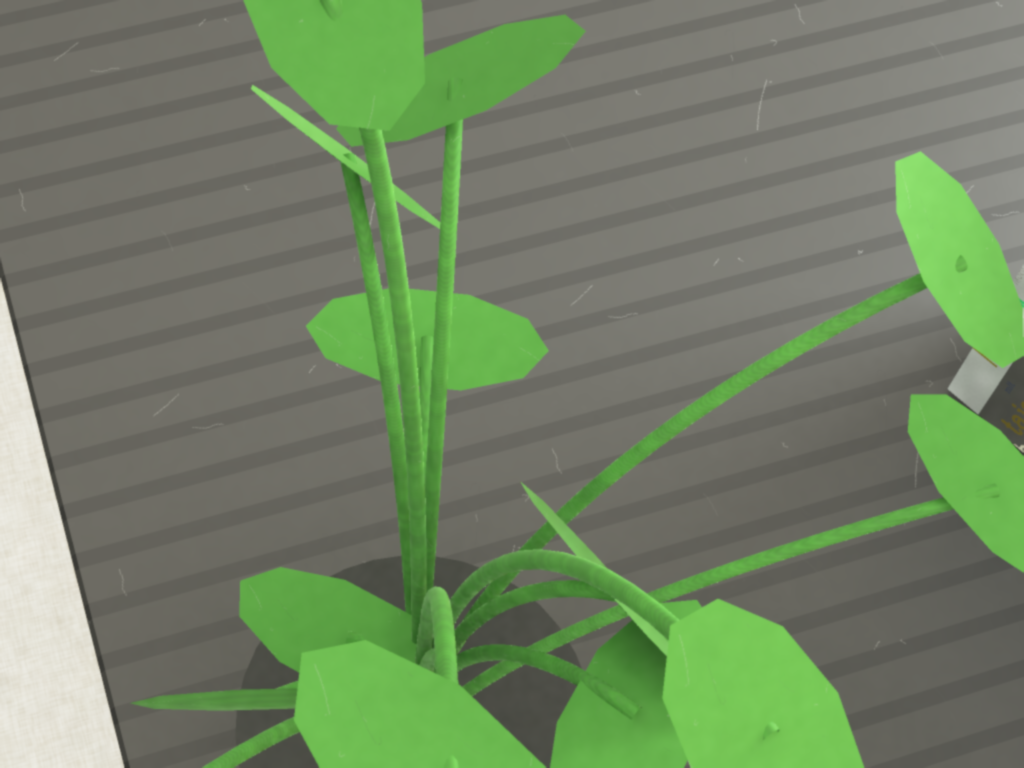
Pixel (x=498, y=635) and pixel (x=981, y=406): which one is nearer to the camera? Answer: pixel (x=498, y=635)
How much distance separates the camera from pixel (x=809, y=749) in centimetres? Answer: 34.1
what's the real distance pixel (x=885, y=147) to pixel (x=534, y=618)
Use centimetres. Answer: 29.7
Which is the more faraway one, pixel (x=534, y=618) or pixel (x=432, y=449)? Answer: pixel (x=534, y=618)
